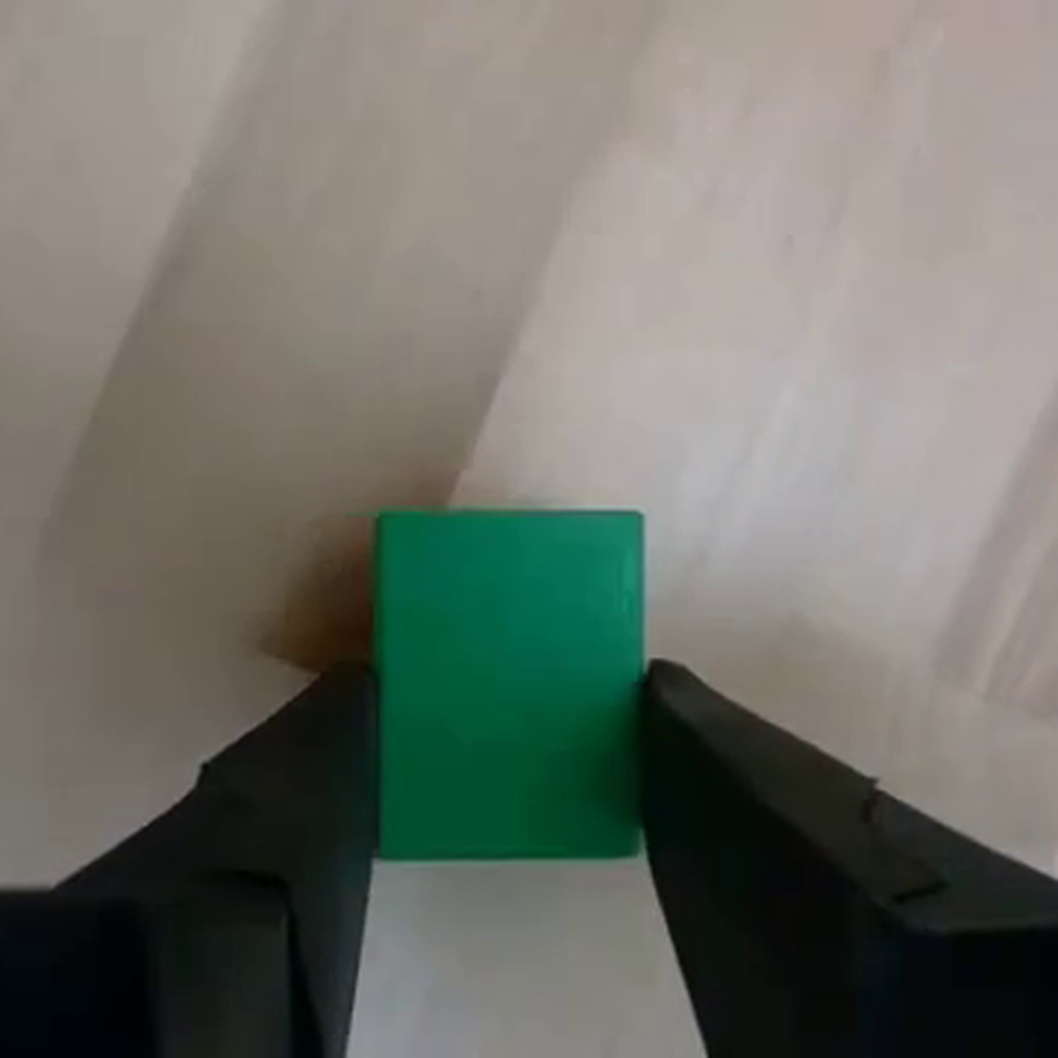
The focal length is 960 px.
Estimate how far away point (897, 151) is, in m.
0.121
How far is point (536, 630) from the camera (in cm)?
10.1
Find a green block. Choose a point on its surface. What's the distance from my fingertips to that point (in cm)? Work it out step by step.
Where the fingertips would meet: pixel (523, 696), depth ≈ 10.9 cm
Green block: pixel (506, 603), depth ≈ 10.1 cm
Forward = object depth − fingertip depth = 10.1 − 10.9 = -0.8 cm
Right of the fingertips ≈ -0.3 cm
Down from the fingertips ≈ -1.1 cm
Total distance = √(forward² + right² + down²) = √((-0.8)² + (-0.3)² + (-1.1)²) = 1.4 cm
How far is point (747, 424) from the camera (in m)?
0.121
